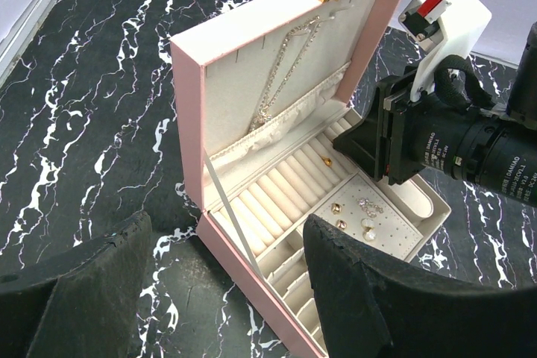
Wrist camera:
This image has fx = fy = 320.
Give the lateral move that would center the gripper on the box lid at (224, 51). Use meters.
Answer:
Close to 0.001 metres to the left.
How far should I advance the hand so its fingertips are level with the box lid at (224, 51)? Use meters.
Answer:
Close to 0.080 metres.
